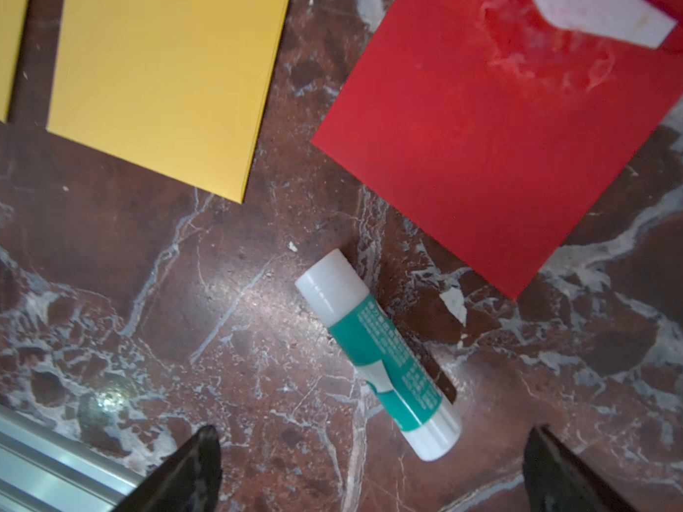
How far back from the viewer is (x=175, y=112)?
163 millimetres

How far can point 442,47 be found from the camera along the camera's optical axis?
0.129 m

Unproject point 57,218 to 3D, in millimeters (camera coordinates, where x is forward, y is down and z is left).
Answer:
(190, -19, 149)

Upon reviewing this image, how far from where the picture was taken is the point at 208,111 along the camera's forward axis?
0.159 metres

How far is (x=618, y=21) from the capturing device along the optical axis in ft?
0.364

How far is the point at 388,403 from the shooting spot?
0.445 feet

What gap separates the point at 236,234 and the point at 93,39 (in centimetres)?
11.0

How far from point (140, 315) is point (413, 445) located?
0.150 m

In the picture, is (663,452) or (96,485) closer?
(663,452)

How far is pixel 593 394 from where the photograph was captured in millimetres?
135

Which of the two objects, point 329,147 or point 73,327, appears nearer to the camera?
point 329,147

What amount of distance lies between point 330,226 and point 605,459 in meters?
0.155

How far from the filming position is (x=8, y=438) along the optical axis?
0.220 metres

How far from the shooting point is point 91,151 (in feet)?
0.587

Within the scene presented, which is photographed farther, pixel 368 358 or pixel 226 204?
pixel 226 204

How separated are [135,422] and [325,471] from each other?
109mm

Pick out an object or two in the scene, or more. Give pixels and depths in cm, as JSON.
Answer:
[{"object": "glue stick", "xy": [376, 357], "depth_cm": 13.3}, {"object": "red envelope", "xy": [497, 121], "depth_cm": 12.8}]

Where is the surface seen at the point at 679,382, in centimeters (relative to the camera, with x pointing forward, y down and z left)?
(12.6, 4.9, -14.0)
